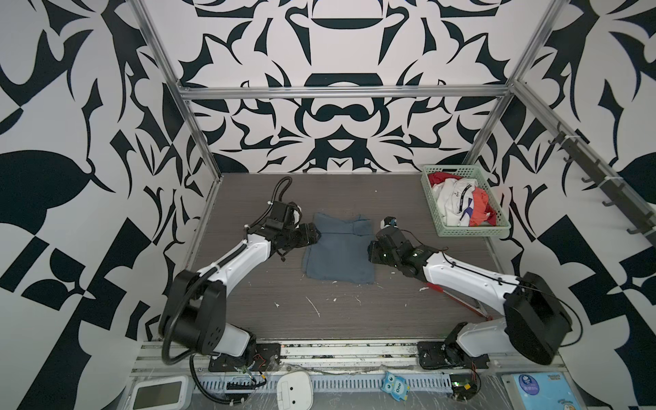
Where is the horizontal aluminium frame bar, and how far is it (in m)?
(186, 92), 0.946 m
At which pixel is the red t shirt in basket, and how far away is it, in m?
(483, 213), 0.999 m
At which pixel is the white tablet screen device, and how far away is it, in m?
(156, 391), 0.858 m
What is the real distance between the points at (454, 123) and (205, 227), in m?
1.13
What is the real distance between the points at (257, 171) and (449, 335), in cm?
102.7
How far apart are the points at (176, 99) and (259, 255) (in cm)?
74.0
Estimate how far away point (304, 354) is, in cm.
76.5
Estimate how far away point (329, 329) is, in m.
0.80
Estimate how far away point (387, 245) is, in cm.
68.5
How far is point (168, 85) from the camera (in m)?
0.92
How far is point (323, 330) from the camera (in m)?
0.80
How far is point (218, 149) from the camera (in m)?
1.17
